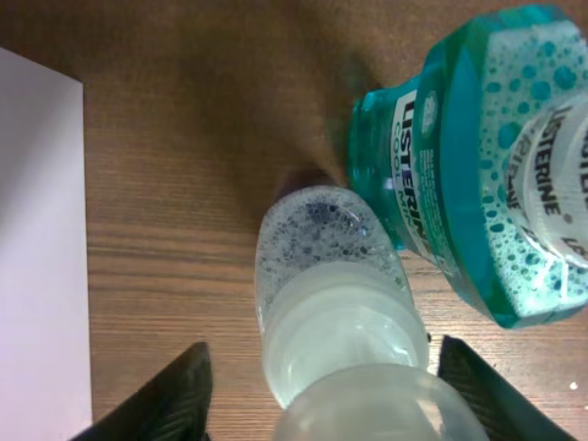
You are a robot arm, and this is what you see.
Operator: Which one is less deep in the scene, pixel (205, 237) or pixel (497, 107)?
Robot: Pixel (497, 107)
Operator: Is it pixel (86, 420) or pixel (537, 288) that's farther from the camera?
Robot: Pixel (86, 420)
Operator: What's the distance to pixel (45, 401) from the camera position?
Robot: 0.177 metres
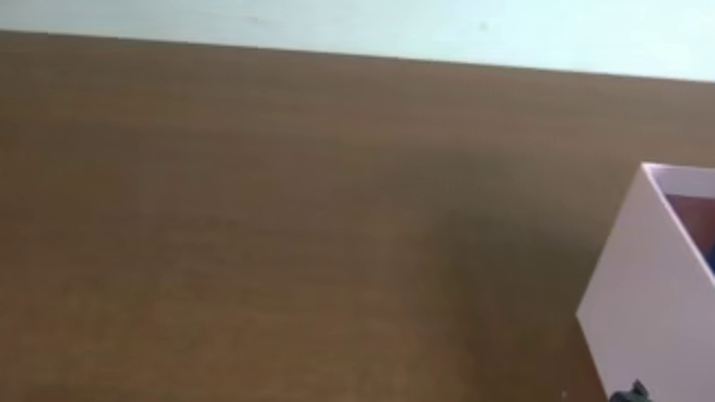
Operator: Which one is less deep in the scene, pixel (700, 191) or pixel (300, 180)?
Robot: Pixel (700, 191)
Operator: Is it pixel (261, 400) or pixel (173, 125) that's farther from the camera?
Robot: Pixel (173, 125)
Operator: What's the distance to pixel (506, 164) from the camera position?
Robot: 0.503 metres
